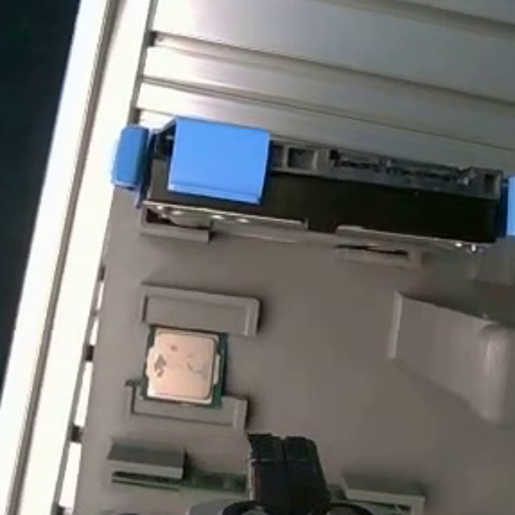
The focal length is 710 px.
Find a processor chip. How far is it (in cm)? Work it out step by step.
Location: (183, 357)
Edges: (145, 361), (220, 371)
Span in pixels = sqrt((220 - 145)^2 + (371 - 361)^2) = 76 px
Physical span: about 3.5 cm
Distance from the camera = focal length * physical span / span in pixels = 710 * 3.5 / 76 = 32.7 cm
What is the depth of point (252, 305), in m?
0.331
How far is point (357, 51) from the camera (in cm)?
35.8
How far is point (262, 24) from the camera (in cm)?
35.7
